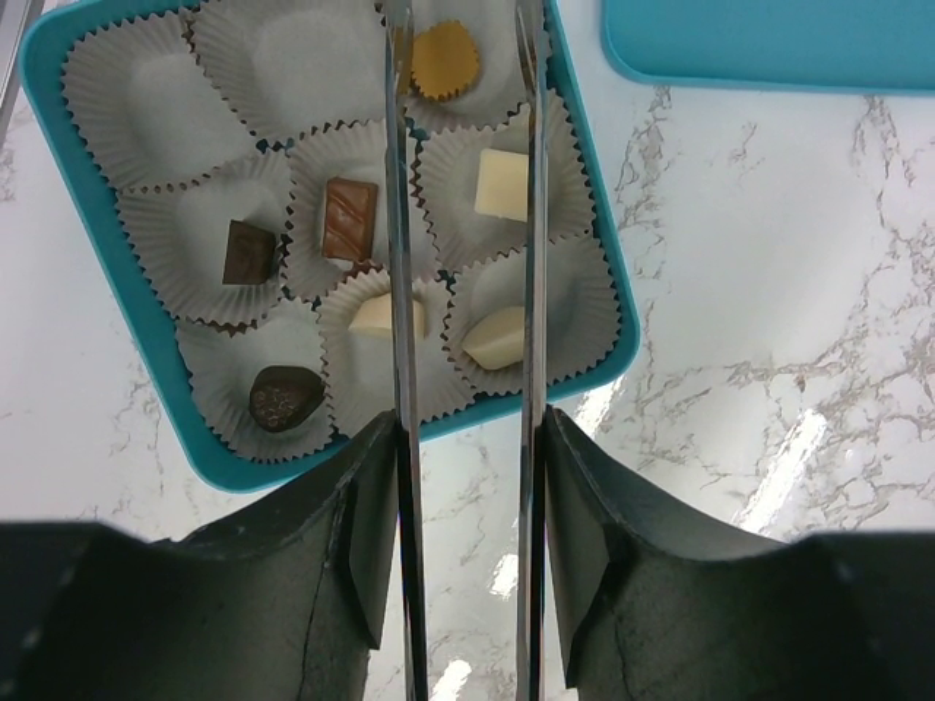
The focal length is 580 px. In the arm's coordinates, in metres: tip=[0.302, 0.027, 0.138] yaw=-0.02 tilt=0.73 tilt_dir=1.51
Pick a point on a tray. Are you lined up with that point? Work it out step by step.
Tray: at (53, 35)
Where the gripper would land if lowered straight down: (465, 361)
Offset right in the image ≈ -0.145 m
Offset up in the image ≈ 0.123 m
Image right, in the arm's axes = (cos(yaw), sin(yaw)) = (cos(-0.02), sin(-0.02)) = (1.000, -0.020)
Image up, in the arm's axes = (-sin(yaw), cos(yaw)) = (0.020, 1.000)
Move = offset right * image right + offset up * image up = -0.145 * (1.000, -0.020) + 0.123 * (0.020, 1.000) = (-0.143, 0.126) m
New position = tip + move = (0.302, 0.027) + (-0.143, 0.126) = (0.159, 0.153) m
Length of the move = sqrt((-0.143)^2 + 0.126^2) = 0.191 m
Lined up (within 0.02 m)? 0.191 >= 0.02, so no
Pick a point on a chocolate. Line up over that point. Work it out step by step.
Chocolate: at (287, 393)
Where the gripper would land if lowered straight down: (465, 361)
Offset right in the image ≈ -0.081 m
Offset up in the image ≈ -0.016 m
Image right, in the arm's axes = (cos(yaw), sin(yaw)) = (cos(-0.02), sin(-0.02)) = (1.000, -0.020)
Image up, in the arm's axes = (-sin(yaw), cos(yaw)) = (0.020, 1.000)
Move = offset right * image right + offset up * image up = -0.081 * (1.000, -0.020) + (-0.016) * (0.020, 1.000) = (-0.081, -0.014) m
New position = tip + move = (0.302, 0.027) + (-0.081, -0.014) = (0.221, 0.013) m
Length of the move = sqrt((-0.081)^2 + (-0.014)^2) = 0.082 m
Lined up already (within 0.02 m)? 0.082 >= 0.02, so no
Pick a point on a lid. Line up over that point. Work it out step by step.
Lid: at (799, 44)
Where the gripper would land if lowered straight down: (465, 361)
Offset right in the image ≈ 0.149 m
Offset up in the image ≈ 0.136 m
Image right, in the arm's axes = (cos(yaw), sin(yaw)) = (cos(-0.02), sin(-0.02)) = (1.000, -0.020)
Image up, in the arm's axes = (-sin(yaw), cos(yaw)) = (0.020, 1.000)
Move = offset right * image right + offset up * image up = 0.149 * (1.000, -0.020) + 0.136 * (0.020, 1.000) = (0.152, 0.133) m
New position = tip + move = (0.302, 0.027) + (0.152, 0.133) = (0.454, 0.160) m
Length of the move = sqrt(0.152^2 + 0.133^2) = 0.202 m
Lined up already (within 0.02 m)? 0.202 >= 0.02, so no
